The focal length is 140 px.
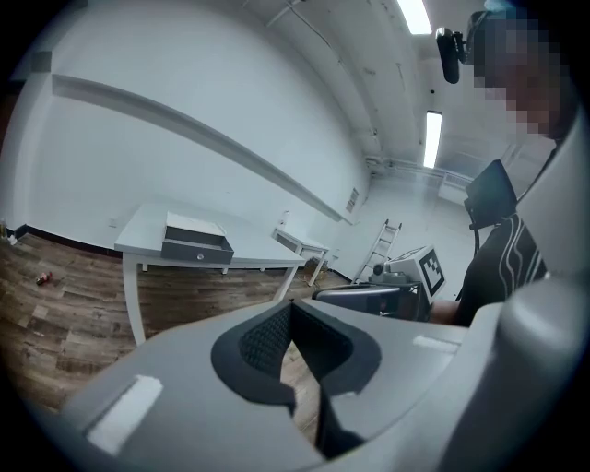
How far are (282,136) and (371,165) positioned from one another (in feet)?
8.646

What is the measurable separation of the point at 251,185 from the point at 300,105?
48.18 inches

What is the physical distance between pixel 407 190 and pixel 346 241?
2.076m

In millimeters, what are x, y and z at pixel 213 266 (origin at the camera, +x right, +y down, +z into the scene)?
(-299, 118, 463)

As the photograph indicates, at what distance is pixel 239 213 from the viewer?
1.578 m

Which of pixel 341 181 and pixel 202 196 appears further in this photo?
pixel 341 181

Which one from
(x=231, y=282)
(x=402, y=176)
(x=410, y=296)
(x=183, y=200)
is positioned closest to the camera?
(x=410, y=296)

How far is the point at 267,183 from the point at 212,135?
2.738 ft

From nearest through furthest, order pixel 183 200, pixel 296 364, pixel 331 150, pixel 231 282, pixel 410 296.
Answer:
pixel 410 296
pixel 296 364
pixel 183 200
pixel 231 282
pixel 331 150

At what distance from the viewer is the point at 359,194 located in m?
3.189

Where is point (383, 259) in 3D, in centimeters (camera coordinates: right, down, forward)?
(208.8, 58.3, 295.5)

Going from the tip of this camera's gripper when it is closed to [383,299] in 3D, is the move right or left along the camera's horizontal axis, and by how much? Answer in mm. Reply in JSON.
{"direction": "right", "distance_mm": 96}

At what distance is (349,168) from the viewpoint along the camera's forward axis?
253.8cm

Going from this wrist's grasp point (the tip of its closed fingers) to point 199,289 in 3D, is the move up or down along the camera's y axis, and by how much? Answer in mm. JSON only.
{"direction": "down", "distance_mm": 490}

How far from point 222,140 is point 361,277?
12.144 ft

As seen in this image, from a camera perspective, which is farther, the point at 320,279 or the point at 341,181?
the point at 320,279

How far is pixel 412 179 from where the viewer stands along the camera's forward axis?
8.877 ft

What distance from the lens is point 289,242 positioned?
90.87 inches

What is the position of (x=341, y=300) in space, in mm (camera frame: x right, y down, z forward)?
(52, 74, 144)

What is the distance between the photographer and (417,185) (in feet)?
8.762

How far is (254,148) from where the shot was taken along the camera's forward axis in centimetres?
127.3

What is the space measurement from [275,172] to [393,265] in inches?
69.98

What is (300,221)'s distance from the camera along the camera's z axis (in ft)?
7.668

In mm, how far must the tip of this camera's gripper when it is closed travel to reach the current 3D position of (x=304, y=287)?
2277

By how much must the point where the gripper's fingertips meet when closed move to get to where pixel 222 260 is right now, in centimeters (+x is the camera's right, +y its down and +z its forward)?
(-26.3, 3.7, 34.6)

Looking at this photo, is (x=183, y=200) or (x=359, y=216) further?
(x=359, y=216)

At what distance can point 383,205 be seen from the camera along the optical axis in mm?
3165
